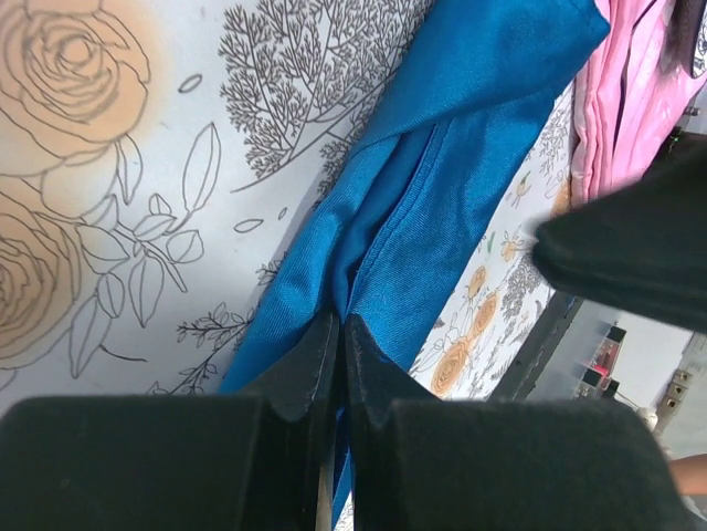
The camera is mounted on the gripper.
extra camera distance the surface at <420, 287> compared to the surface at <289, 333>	3.9 centimeters
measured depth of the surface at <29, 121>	7.3 centimeters
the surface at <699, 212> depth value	7.8 centimeters
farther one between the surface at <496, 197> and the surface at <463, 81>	the surface at <496, 197>
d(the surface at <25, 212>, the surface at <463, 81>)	12.3 centimeters
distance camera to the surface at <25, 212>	7.8 centimeters
